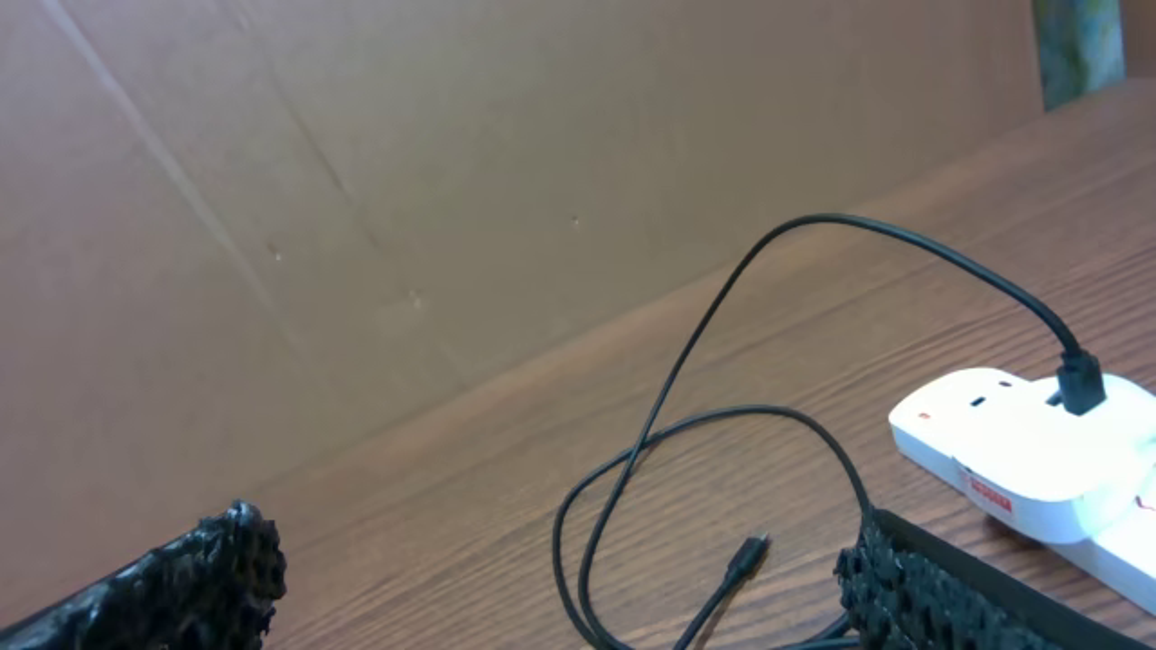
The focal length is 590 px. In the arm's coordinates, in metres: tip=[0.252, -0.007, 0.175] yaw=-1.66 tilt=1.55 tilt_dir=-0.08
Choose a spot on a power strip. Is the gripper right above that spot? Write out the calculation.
Power strip: at (1053, 468)
Going straight down, the gripper lands: below the picture
Offset right in the picture: about 0.130 m
Offset up in the picture: about 0.105 m
Picture right, in the arm's axes = (cos(yaw), sin(yaw)) = (cos(-1.66), sin(-1.66)) = (-0.089, -0.996)
Picture up, in the arm's axes = (-sin(yaw), cos(yaw)) = (0.996, -0.089)
Move = offset right * picture right + offset up * picture up = 0.130 * (-0.089, -0.996) + 0.105 * (0.996, -0.089) = (0.093, -0.139) m
New position = tip + move = (0.252, -0.007) + (0.093, -0.139) = (0.345, -0.146) m
Distance to move = sqrt(0.093^2 + (-0.139)^2) = 0.167 m
Lined up (within 0.02 m)? 0.167 >= 0.02, so no
